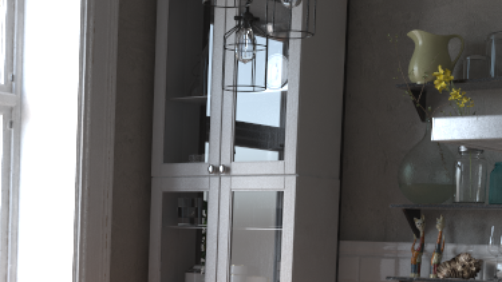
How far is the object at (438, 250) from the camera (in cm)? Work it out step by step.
Edge pixels: (442, 214), (433, 278)
Physical size: about 26.4 cm
Apparent size = sqrt((442 - 433)^2 + (278 - 214)^2) = 65 px
Focal length: about 1190 px
Depth = focal length * physical size / apparent size = 1190 * 26.4 / 65 = 483.3 cm
